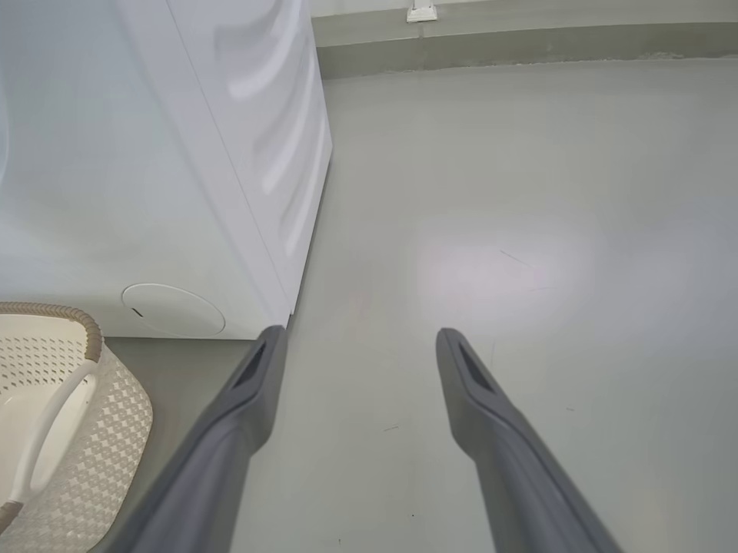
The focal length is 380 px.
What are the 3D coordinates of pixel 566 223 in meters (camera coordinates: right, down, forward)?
(0.267, -0.071, 0.522)

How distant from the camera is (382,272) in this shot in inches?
19.58

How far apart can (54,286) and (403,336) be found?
0.371 metres

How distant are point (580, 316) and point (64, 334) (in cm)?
54.2

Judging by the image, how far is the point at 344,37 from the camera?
84.3cm

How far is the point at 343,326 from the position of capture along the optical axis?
449mm

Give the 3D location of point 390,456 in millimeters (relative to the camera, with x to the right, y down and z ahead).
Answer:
(20, 169, 353)

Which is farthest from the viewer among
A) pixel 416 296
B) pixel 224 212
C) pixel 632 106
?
pixel 632 106

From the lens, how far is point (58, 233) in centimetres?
29.5

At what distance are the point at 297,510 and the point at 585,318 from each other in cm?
35.8

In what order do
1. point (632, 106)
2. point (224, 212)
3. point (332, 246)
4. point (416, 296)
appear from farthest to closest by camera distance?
1. point (632, 106)
2. point (332, 246)
3. point (416, 296)
4. point (224, 212)

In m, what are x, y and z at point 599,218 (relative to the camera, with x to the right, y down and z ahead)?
(0.312, -0.078, 0.521)

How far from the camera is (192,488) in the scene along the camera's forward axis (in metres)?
0.055

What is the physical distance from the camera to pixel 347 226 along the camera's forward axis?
55.8cm

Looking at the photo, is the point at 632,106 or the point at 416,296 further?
the point at 632,106

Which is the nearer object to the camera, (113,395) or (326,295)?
(113,395)

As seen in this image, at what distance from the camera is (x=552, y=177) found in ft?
1.919

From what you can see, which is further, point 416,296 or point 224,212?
point 416,296

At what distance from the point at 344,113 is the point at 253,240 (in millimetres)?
540

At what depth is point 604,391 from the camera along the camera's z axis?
1.225ft

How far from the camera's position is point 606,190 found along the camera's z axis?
55.5 cm

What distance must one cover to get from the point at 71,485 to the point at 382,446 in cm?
25.8

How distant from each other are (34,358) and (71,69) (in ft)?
1.175
